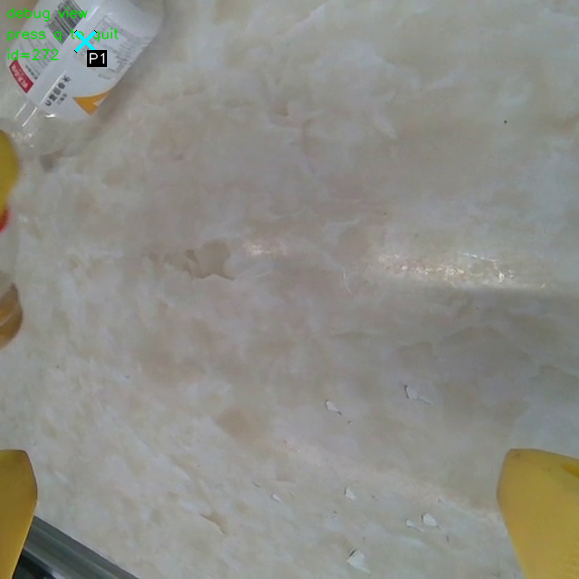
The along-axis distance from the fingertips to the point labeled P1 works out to 274 mm.
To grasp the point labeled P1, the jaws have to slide left.
